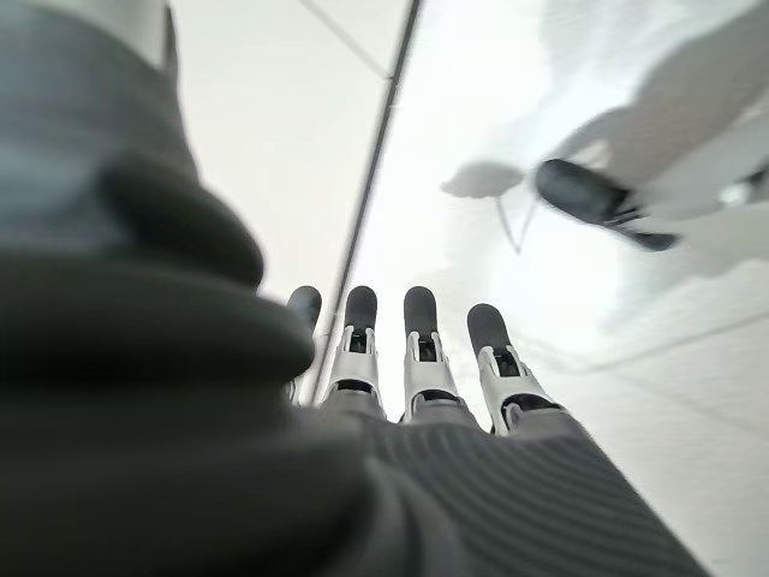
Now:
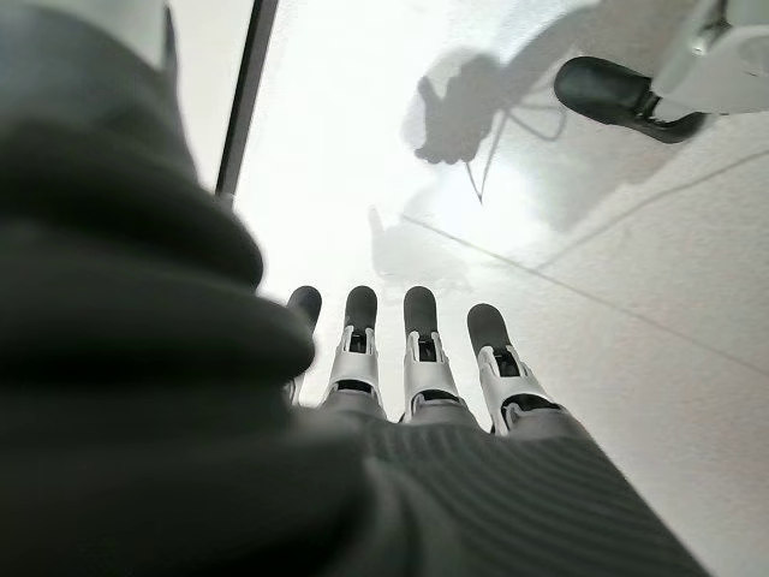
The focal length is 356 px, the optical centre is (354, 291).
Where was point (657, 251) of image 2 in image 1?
out of view
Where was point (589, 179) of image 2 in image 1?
[766, 300]
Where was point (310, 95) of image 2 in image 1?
[420, 207]
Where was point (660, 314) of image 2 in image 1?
out of view
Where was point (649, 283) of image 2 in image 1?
out of view
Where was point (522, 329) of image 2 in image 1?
[685, 471]
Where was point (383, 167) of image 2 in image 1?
[501, 277]
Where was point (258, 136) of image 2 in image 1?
[366, 246]
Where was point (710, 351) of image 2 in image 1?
out of view
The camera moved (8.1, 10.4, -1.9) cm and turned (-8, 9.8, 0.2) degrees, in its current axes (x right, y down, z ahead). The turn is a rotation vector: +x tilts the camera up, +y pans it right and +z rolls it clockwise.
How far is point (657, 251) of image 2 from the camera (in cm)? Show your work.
In image 1: out of view, so can't triangulate
Depth ~ 49.8 cm
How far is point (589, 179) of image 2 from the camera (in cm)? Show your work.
In image 1: (766, 300)
Lens distortion: too large to triangulate
Depth ~ 50.6 cm
